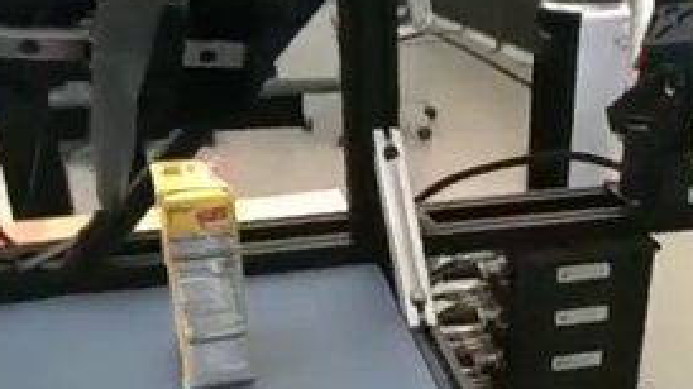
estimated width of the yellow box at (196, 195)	3.8 centimeters.
